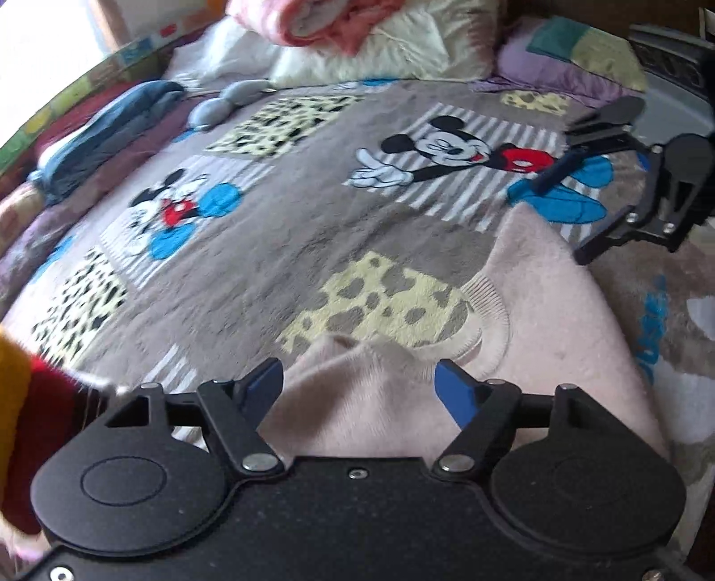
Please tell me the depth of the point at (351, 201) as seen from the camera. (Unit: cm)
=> Maybe 42 centimetres.
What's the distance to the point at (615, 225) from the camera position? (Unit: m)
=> I'd say 0.16 metres.
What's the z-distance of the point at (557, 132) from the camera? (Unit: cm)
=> Roughly 44 centimetres.
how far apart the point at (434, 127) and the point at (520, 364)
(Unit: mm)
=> 440 millimetres
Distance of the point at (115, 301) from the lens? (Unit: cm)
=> Close to 42 centimetres.
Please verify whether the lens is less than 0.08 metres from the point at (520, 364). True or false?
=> false
